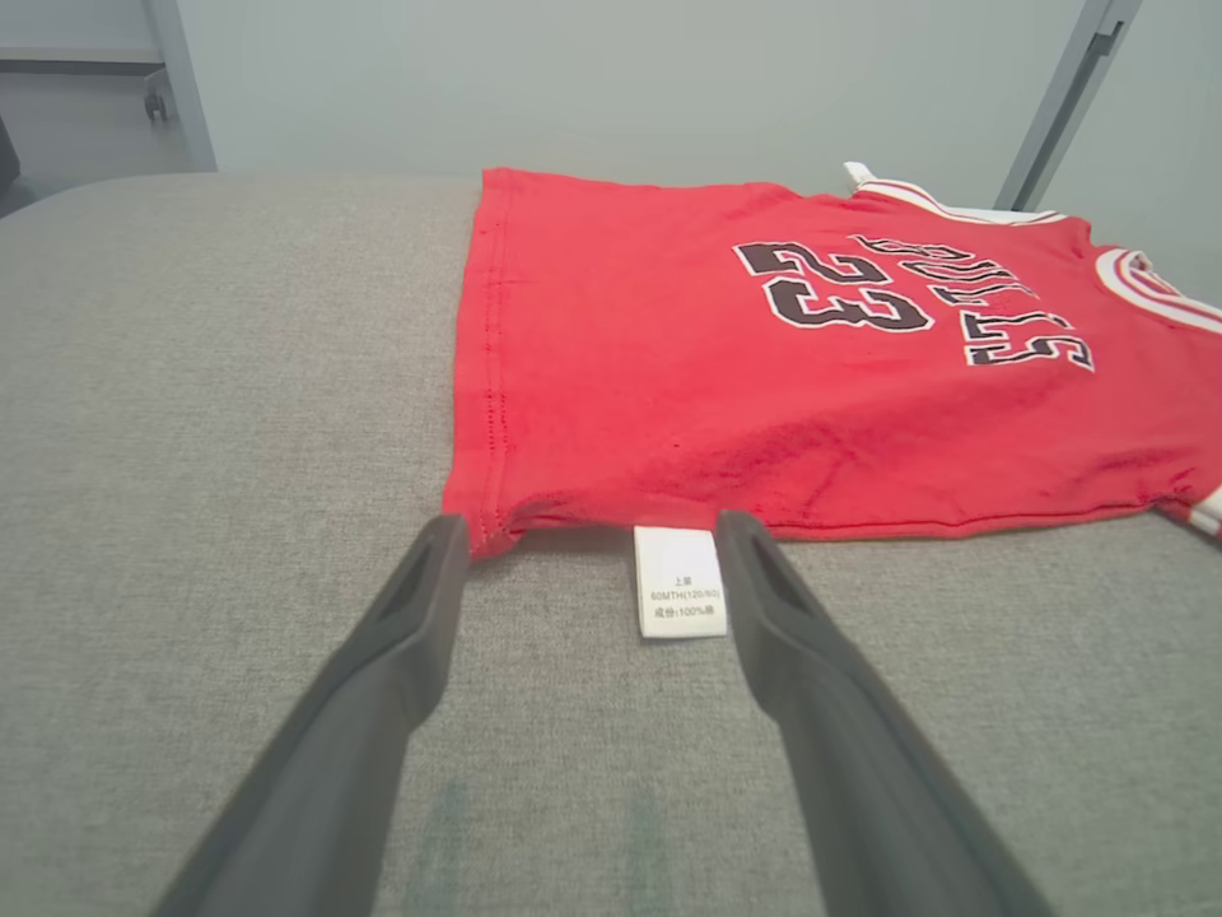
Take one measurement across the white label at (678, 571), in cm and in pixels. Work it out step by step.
True size: about 3.1 cm
Edge pixels: (676, 529), (683, 638)
Apparent size = sqrt((683 - 676)^2 + (638 - 529)^2) = 109 px
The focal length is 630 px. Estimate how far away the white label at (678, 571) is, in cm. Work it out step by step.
Depth = focal length * true size / apparent size = 630 * 3.1 / 109 = 17.9 cm
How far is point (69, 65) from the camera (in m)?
2.10
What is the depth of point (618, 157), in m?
0.71
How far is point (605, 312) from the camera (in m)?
0.28
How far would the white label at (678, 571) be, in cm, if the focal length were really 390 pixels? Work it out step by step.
Depth = focal length * true size / apparent size = 390 * 3.1 / 109 = 11.1 cm
